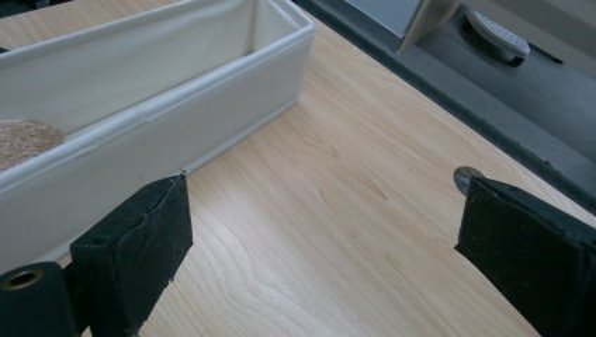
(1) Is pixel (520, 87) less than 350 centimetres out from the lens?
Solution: Yep.
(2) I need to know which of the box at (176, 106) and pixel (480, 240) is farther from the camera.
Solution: box at (176, 106)
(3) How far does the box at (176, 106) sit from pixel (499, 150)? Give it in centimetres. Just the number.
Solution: 40.7
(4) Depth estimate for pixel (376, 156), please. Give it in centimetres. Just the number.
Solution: 36.4
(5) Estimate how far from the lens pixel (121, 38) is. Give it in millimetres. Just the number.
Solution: 272
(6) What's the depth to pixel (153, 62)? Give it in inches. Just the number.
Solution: 12.3
